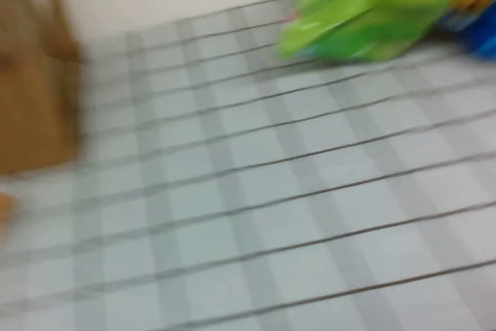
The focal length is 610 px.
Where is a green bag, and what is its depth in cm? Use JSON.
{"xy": [338, 26], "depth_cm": 45.0}
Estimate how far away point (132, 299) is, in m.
0.345
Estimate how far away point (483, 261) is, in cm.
32.1
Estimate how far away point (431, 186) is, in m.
0.369
